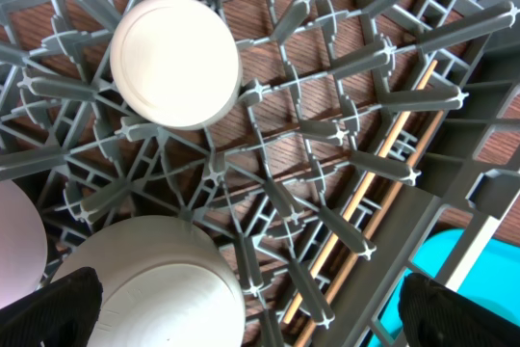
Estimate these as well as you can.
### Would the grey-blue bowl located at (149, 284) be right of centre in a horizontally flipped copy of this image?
yes

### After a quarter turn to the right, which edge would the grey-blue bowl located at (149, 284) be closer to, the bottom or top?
top

